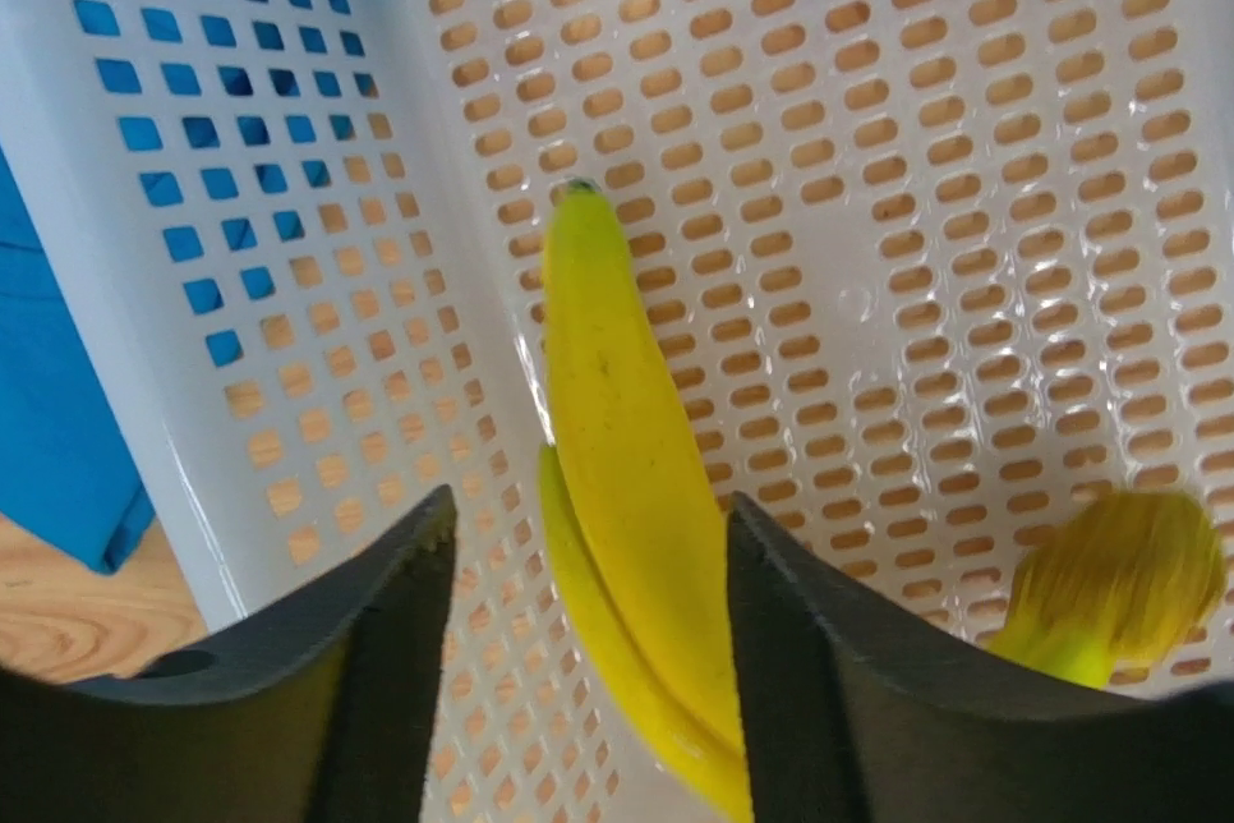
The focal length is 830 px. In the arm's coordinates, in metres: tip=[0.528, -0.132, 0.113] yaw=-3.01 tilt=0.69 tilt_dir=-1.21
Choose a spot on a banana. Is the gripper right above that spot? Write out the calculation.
Banana: at (627, 451)
Spot straight below the gripper: (621, 462)
Gap right in the picture ≈ 0.001 m
Gap up in the picture ≈ 0.001 m
Picture right, in the arm's axes = (cos(yaw), sin(yaw)) = (cos(-3.01), sin(-3.01)) = (-0.991, -0.131)
Picture up, in the arm's axes = (-sin(yaw), cos(yaw)) = (0.131, -0.991)
Move = gap right × picture right + gap up × picture up = 0.001 × (-0.991, -0.131) + 0.001 × (0.131, -0.991) = (-0.001, -0.001) m
Goal = tip + move = (0.528, -0.132) + (-0.001, -0.001) = (0.527, -0.133) m
Length of the move = √((-0.001)² + (-0.001)²) = 0.001 m
Lined up (within 0.02 m)? 0.001 < 0.02, so yes
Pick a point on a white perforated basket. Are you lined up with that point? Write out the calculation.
White perforated basket: at (997, 164)
Spot straight below the gripper: (621, 462)
Gap right in the picture ≈ 0.083 m
Gap up in the picture ≈ 0.066 m
Picture right, in the arm's axes = (cos(yaw), sin(yaw)) = (cos(-3.01), sin(-3.01)) = (-0.991, -0.131)
Picture up, in the arm's axes = (-sin(yaw), cos(yaw)) = (0.131, -0.991)
Move = gap right × picture right + gap up × picture up = 0.083 × (-0.991, -0.131) + 0.066 × (0.131, -0.991) = (-0.074, -0.076) m
Goal = tip + move = (0.528, -0.132) + (-0.074, -0.076) = (0.454, -0.208) m
Length of the move = √((-0.074)² + (-0.076)²) = 0.106 m
Lined up (within 0.02 m)? 0.106 ≥ 0.02, so no
